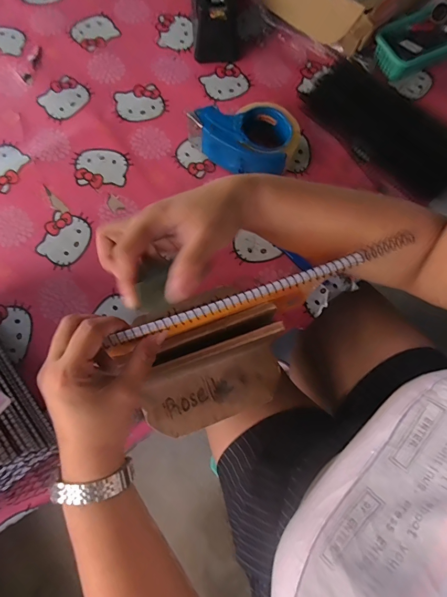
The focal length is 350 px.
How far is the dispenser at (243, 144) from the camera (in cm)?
55.7
